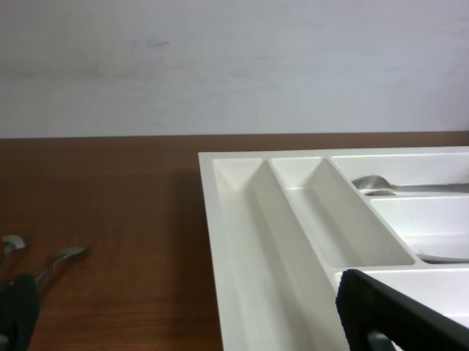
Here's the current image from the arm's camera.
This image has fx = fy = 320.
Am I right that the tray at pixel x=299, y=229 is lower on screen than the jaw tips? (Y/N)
N.

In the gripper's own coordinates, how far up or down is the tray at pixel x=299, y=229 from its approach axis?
For the arm to point straight at the tray at pixel x=299, y=229, its up/down shift in gripper coordinates is 11.1 cm down.

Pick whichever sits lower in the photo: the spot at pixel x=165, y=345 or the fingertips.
In the photo, the spot at pixel x=165, y=345 appears lower than the fingertips.

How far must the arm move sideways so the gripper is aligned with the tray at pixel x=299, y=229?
10.7 cm to the right to line up with the tray at pixel x=299, y=229.

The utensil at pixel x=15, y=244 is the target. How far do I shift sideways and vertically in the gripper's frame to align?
To line the gripper up with the utensil at pixel x=15, y=244 in its own frame, it should move 19.5 cm to the left and 15.1 cm down.

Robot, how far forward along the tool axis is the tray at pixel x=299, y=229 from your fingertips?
Close to 18.4 cm.

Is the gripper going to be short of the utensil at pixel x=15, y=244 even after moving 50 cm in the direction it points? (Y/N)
N

